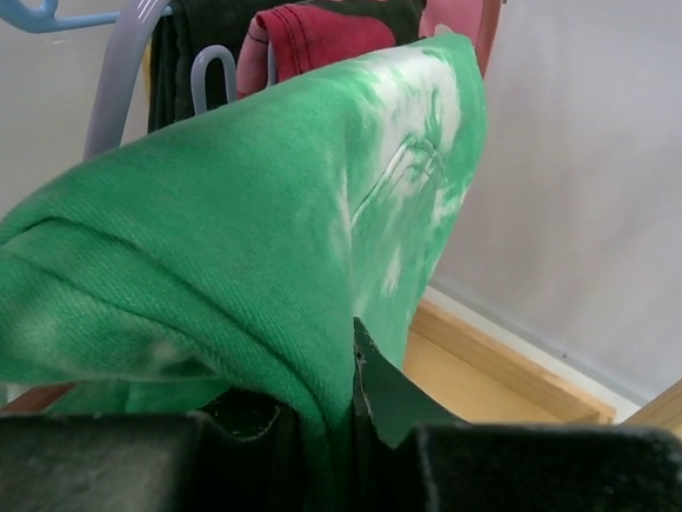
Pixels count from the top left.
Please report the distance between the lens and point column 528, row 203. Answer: roughly 57.1 centimetres
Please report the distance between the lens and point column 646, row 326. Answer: roughly 57.0 centimetres
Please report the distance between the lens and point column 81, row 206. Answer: roughly 7.9 centimetres
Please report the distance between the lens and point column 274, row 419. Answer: roughly 7.1 centimetres
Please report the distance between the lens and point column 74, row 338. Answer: roughly 7.5 centimetres
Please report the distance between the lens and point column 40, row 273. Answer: roughly 7.6 centimetres
